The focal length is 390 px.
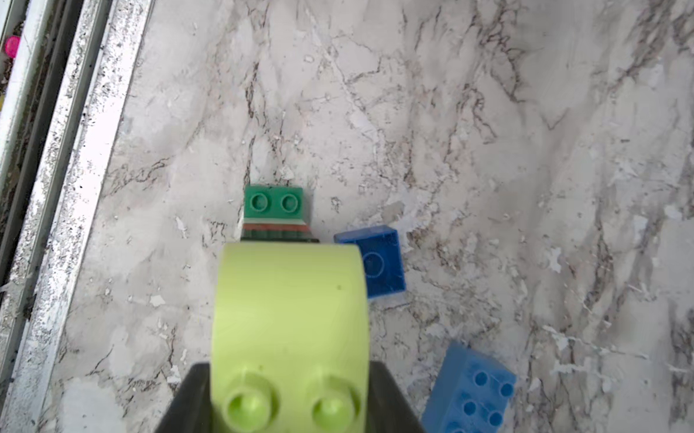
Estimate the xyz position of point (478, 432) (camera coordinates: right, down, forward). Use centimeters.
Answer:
(6.9, 11.0, 25.2)

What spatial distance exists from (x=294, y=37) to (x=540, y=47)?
0.501ft

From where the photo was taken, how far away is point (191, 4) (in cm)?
20.4

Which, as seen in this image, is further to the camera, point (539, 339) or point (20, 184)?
point (539, 339)

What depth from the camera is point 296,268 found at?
0.280 feet

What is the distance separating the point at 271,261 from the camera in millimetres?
85

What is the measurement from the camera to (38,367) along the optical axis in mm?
223

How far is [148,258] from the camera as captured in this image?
0.705 feet

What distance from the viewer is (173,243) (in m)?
0.217

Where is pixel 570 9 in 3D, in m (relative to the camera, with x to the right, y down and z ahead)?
(0.136, -0.122, 0.261)

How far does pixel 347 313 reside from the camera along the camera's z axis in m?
0.083

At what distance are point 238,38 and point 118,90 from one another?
3.18 inches

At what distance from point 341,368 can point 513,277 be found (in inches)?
8.39

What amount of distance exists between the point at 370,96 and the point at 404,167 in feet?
0.147

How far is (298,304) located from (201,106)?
6.63 inches

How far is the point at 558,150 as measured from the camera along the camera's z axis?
0.882 ft

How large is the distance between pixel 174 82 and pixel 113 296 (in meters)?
0.120

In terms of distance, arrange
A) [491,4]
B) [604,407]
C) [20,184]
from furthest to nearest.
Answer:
[604,407]
[491,4]
[20,184]

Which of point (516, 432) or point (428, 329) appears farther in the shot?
point (516, 432)

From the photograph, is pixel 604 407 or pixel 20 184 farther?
pixel 604 407

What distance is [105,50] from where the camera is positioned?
21.1 cm

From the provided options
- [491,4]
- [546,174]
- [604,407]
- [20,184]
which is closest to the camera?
[20,184]

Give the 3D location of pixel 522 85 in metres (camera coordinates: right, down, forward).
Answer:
(0.105, -0.077, 0.258)
